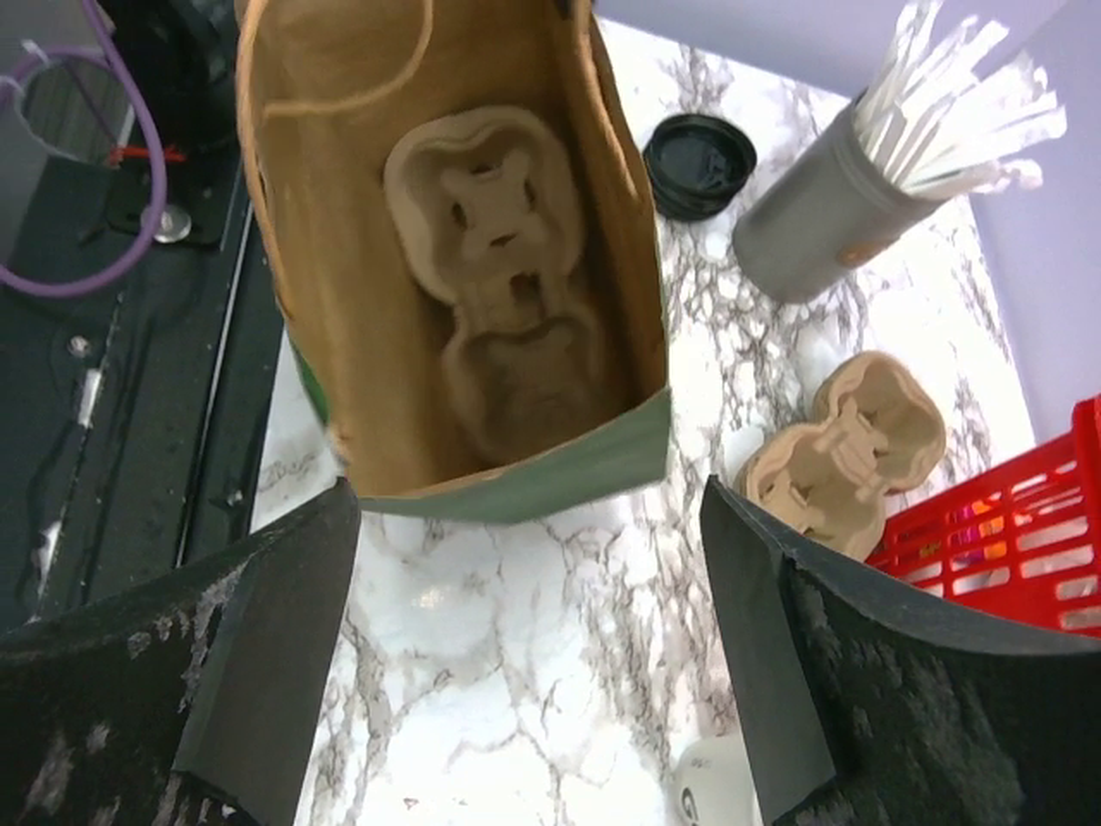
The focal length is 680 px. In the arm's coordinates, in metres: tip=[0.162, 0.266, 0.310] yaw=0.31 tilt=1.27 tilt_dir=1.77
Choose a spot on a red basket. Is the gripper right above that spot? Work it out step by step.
Red basket: pixel (1007, 542)
Spot straight below the gripper: (374, 624)
Offset right in the image ≈ 0.336 m
Offset up in the image ≈ 0.038 m
Image right, in the arm's axes = (cos(yaw), sin(yaw)) = (cos(0.31), sin(0.31)) = (0.952, 0.305)
Image up, in the arm's axes = (-sin(yaw), cos(yaw)) = (-0.305, 0.952)
Move = offset right · image right + offset up · image up = 0.336 · (0.952, 0.305) + 0.038 · (-0.305, 0.952) = (0.308, 0.139) m
Target = tip + move = (0.162, 0.266) + (0.308, 0.139) = (0.470, 0.405) m
Length of the move = √(0.308² + 0.139²) = 0.338 m
Lined up (within 0.02 m)? 0.338 ≥ 0.02, so no
